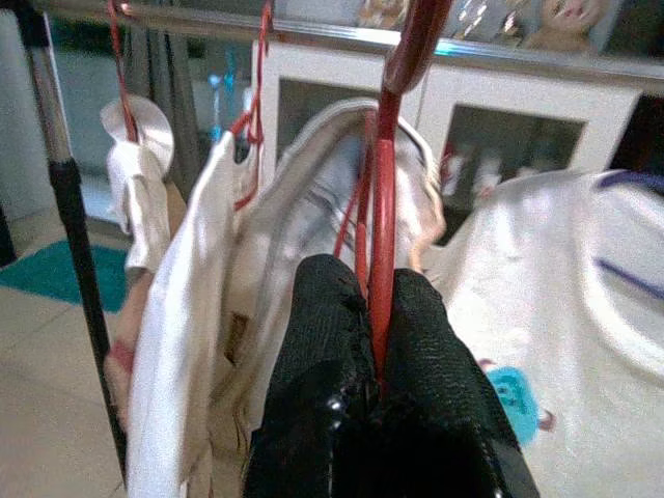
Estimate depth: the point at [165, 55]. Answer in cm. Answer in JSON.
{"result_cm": 116.0}
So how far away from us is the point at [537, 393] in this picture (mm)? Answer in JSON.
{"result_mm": 452}
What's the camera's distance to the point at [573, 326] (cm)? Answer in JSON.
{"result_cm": 41.4}
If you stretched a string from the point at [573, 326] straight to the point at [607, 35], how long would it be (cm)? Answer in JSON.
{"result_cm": 79.7}
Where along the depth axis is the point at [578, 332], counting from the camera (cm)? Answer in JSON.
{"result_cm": 41.1}
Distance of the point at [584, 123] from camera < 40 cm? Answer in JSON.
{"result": false}
